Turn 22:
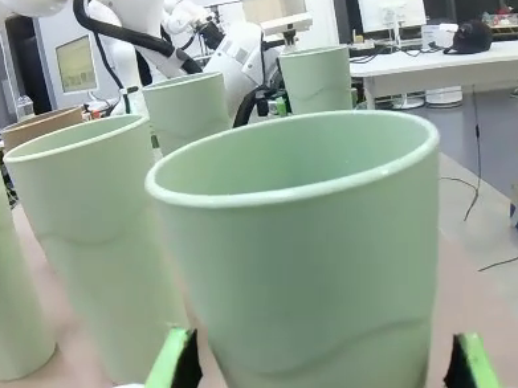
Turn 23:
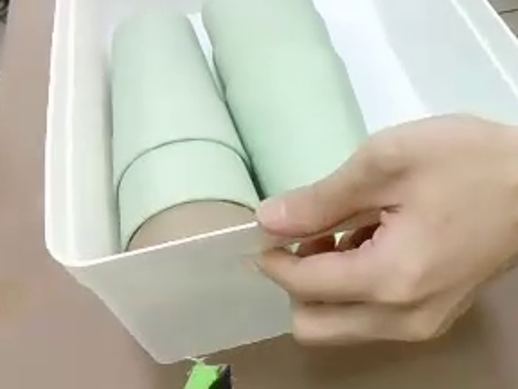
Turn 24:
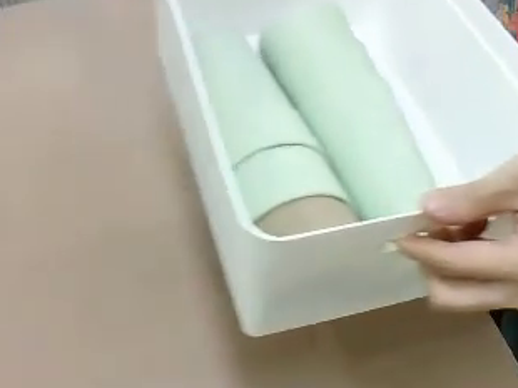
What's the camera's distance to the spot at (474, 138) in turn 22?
around 3503 mm

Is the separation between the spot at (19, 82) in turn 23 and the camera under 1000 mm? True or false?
true

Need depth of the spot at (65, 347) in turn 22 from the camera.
around 337 mm

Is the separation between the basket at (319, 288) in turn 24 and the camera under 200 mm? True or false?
false

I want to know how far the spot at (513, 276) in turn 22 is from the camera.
around 1741 mm

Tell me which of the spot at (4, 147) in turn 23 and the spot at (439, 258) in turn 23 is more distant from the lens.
the spot at (4, 147) in turn 23

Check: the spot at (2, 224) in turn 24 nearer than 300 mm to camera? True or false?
false

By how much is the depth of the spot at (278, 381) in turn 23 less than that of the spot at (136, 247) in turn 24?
100 mm

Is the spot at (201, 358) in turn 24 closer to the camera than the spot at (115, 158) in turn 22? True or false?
false

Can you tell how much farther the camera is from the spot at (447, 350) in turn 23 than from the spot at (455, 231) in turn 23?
around 260 mm

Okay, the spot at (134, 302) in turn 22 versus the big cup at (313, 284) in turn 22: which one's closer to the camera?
the big cup at (313, 284) in turn 22

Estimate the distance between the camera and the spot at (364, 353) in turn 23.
around 518 mm

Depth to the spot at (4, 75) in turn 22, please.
around 4708 mm

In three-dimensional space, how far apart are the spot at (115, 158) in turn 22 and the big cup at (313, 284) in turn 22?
around 163 mm

